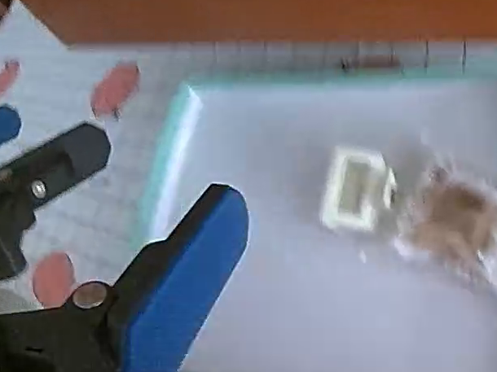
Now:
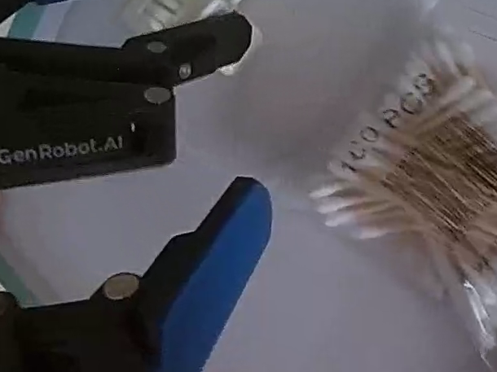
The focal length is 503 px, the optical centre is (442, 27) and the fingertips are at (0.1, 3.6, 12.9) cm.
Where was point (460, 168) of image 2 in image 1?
[461, 209]
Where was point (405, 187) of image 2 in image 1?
[437, 226]
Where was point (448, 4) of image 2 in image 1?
[434, 134]
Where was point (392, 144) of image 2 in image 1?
[426, 209]
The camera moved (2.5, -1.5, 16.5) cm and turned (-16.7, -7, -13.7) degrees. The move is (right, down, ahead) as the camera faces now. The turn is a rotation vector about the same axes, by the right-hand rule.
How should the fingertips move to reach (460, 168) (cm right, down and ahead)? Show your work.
In image 1: (461, 209)
Lens distortion: too large to triangulate
Depth: about 15.9 cm
Right of the camera = (x - centre x) * depth / focal length = (460 - 442) * 15.9 / 503 = 0.6 cm
Down from the camera = (y - centre y) * depth / focal length = (168 - 27) * 15.9 / 503 = 4.5 cm
Offset = (right, down, depth) - fingertips = (0.6, 4.5, 15.9) - (0.1, 3.6, 12.9) = (0.5, 0.9, 3.0) cm
Between the fingers? no
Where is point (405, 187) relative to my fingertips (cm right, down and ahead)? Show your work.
In image 1: (437, 226)
Lens distortion: too large to triangulate
Depth: about 16.0 cm
Right of the camera: about -1.2 cm
Down from the camera: about 5.3 cm
Offset = (right, down, depth) - fingertips = (-1.2, 5.3, 16.0) - (0.1, 3.6, 12.9) = (-1.3, 1.7, 3.1) cm
Between the fingers? no
